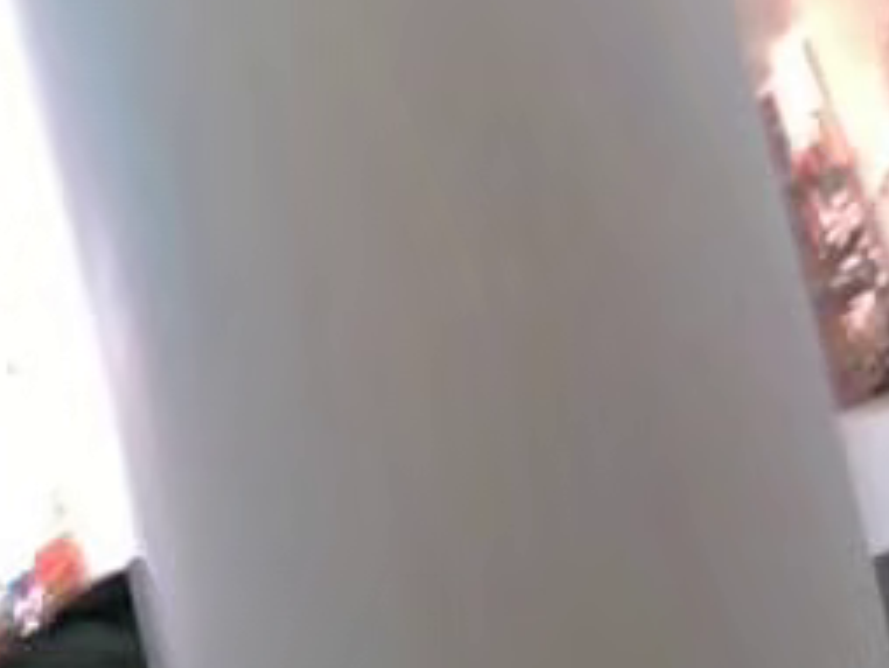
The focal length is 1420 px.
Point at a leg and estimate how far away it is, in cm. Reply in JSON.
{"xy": [470, 522], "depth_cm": 6.3}
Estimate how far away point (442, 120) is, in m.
0.06
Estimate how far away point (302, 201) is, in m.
0.06
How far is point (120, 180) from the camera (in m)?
0.07
